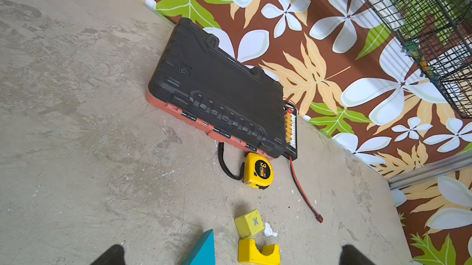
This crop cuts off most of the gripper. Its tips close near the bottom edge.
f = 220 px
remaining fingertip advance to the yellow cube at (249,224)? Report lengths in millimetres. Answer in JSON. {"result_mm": 172}
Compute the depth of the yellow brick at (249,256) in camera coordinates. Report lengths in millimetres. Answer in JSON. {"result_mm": 303}
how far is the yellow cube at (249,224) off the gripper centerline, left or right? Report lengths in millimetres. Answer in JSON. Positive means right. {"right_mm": 29}
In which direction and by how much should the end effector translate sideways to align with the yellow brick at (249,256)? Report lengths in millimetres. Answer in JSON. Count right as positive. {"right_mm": 27}
